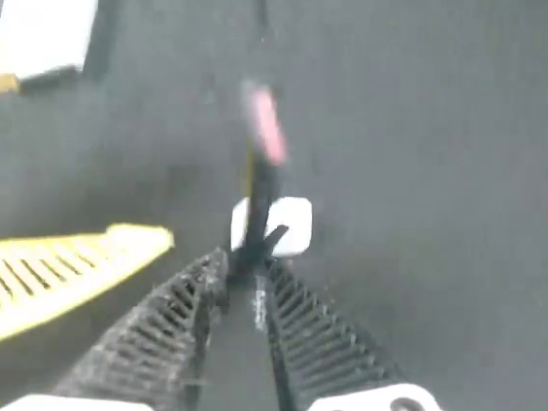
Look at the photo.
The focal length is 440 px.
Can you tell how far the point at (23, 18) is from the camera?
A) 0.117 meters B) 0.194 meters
B) 0.194 meters
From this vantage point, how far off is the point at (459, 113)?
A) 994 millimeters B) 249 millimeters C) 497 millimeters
B) 249 millimeters
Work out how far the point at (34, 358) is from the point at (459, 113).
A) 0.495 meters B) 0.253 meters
B) 0.253 meters
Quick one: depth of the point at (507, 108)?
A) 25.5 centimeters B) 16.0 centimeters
A) 25.5 centimeters
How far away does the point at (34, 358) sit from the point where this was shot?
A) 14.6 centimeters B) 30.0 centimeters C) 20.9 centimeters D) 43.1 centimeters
C) 20.9 centimeters
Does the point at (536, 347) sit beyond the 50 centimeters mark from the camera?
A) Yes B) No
B) No
